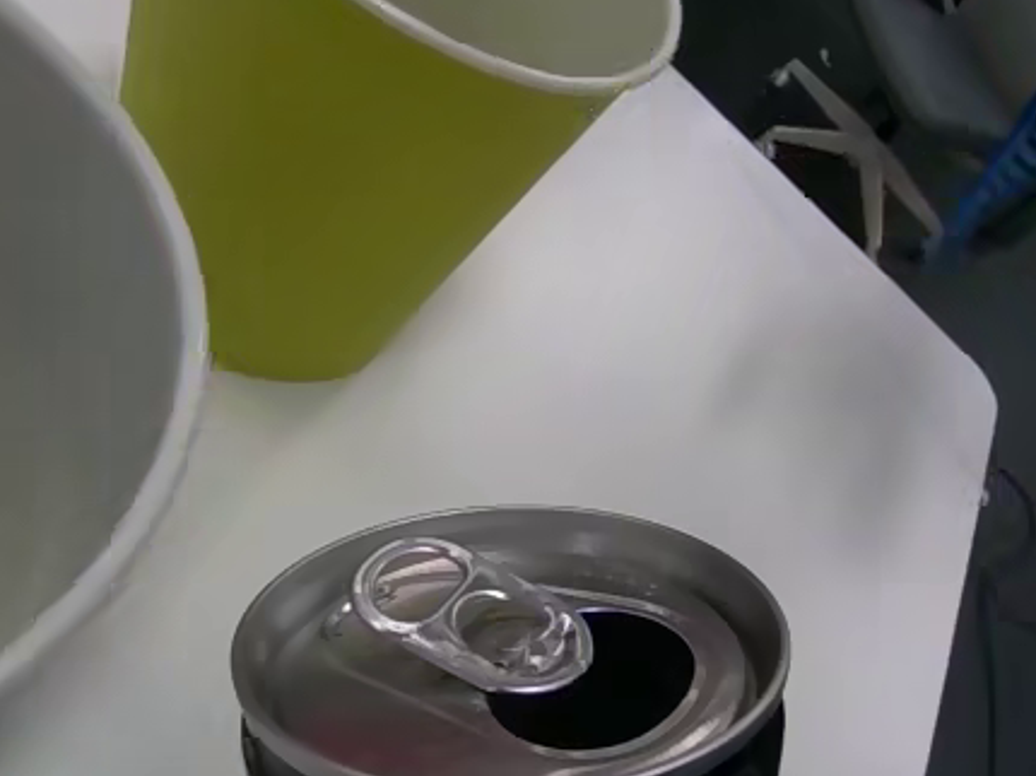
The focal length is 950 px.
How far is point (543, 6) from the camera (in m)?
0.431
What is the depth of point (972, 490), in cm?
77.1
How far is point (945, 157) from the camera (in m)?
2.718
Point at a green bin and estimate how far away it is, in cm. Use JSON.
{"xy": [345, 124], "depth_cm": 31.8}
